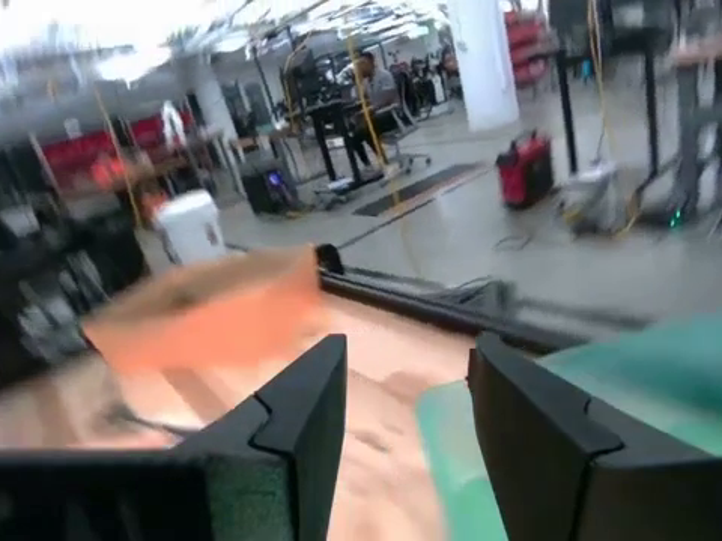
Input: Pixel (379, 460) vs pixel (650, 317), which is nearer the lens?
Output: pixel (379, 460)
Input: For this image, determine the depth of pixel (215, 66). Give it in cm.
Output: 385
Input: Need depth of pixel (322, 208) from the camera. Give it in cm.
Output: 417
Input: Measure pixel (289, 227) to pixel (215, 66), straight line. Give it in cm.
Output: 141
